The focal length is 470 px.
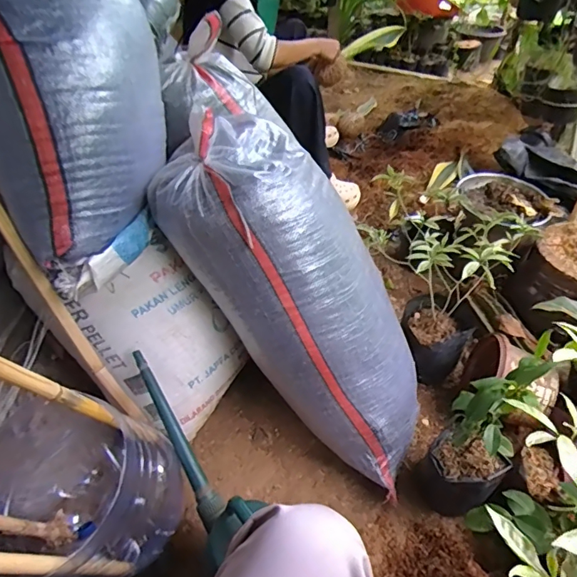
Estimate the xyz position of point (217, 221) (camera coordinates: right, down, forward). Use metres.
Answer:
(-0.105, -0.099, 0.695)

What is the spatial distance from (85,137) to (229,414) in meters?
0.606

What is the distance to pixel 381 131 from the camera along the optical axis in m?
2.102

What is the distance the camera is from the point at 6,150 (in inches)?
25.81

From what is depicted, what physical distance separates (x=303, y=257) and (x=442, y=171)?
1176mm

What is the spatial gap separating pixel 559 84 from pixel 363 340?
143.1 cm

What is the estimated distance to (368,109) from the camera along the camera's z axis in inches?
89.73

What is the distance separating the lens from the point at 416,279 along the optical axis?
55.43 inches

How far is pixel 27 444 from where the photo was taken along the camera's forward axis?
0.817 meters

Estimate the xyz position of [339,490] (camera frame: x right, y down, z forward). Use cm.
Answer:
(9.6, 38.2, 88.2)

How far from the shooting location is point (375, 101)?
2.360 m

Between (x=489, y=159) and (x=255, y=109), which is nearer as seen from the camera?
(x=255, y=109)

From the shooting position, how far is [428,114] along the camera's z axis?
6.828 feet

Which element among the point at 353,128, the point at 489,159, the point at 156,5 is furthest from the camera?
the point at 353,128

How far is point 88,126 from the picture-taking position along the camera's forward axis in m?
0.681

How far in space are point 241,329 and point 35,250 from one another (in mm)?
341

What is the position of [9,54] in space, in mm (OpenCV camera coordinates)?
(-377, -315, 632)

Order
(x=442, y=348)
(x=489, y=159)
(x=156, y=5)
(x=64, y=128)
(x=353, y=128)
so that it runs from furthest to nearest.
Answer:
(x=353, y=128) > (x=489, y=159) > (x=156, y=5) > (x=442, y=348) > (x=64, y=128)

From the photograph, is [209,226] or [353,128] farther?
[353,128]

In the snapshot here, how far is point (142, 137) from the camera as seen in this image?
2.569 ft

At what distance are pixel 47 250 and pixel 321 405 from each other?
506mm

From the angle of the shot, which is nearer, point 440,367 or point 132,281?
point 132,281

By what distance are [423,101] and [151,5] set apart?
1.265m
